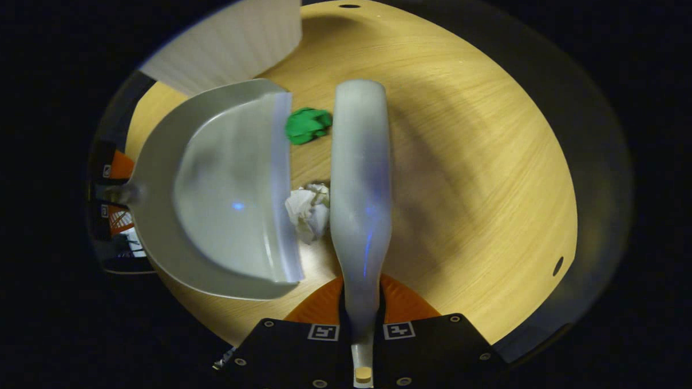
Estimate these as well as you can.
### Camera distance of the point at column 471, row 308 in inches? Format: JSON
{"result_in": 5.9}

### From where the camera stands, is the point at column 351, row 118 or the point at column 232, row 165 closer? Format: JSON
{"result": "point at column 351, row 118"}

### In this picture, how far from the camera is the point at column 217, row 174 in inches? Format: JSON
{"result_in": 5.9}

### What depth does the camera see the point at column 447, row 118 at in inches? Format: JSON
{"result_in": 5.7}

### How far into the scene is the point at column 271, row 164, counting from the camera in inches? Format: JSON
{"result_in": 5.9}

